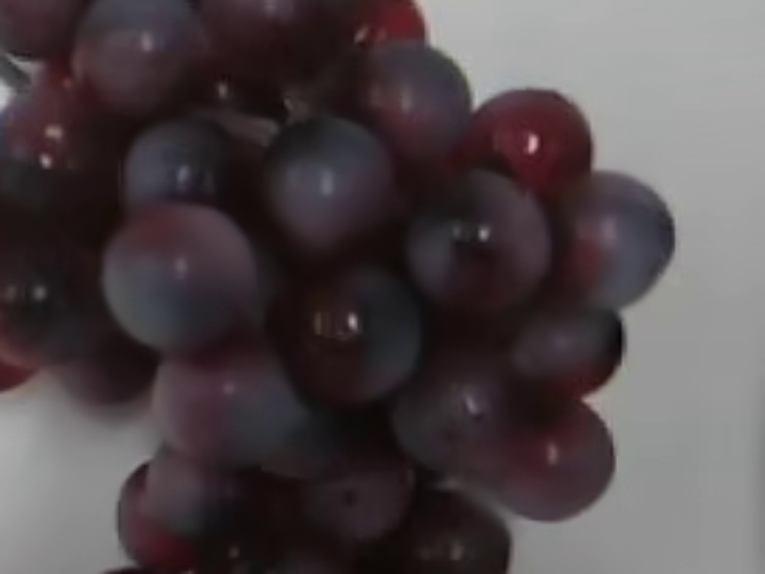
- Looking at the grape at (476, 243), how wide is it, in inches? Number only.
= 0.8
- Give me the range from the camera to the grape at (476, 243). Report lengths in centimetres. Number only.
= 19.0
